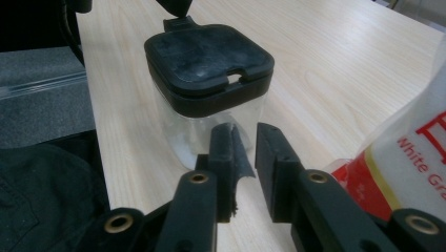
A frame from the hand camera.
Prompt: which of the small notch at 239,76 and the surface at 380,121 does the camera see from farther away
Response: the surface at 380,121

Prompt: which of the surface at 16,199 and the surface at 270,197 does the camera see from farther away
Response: the surface at 16,199

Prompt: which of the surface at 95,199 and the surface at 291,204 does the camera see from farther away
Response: the surface at 95,199

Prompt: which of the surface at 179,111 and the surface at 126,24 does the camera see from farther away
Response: the surface at 126,24

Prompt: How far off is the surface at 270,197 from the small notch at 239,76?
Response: 0.085m

